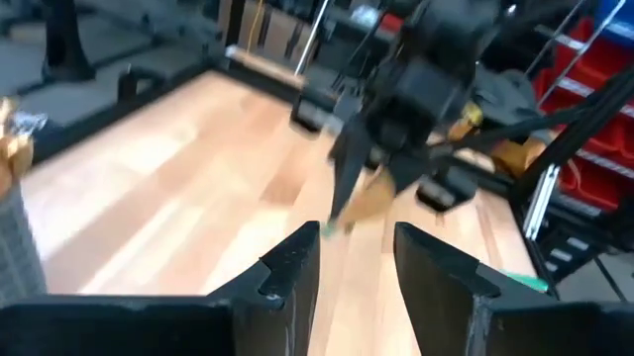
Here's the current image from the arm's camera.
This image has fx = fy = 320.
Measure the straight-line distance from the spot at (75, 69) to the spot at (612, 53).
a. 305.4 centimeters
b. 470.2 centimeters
a
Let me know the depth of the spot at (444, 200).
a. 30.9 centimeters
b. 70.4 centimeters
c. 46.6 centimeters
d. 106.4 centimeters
a
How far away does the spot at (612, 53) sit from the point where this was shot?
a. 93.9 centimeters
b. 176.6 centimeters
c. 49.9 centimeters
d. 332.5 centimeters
b
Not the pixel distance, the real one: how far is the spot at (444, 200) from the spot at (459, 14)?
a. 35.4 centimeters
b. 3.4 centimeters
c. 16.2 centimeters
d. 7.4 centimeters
c
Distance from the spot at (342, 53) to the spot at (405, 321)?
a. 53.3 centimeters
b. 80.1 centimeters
b
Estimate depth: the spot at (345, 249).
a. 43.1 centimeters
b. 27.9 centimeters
a
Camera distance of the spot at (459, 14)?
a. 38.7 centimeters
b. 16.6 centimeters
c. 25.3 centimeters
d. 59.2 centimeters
c
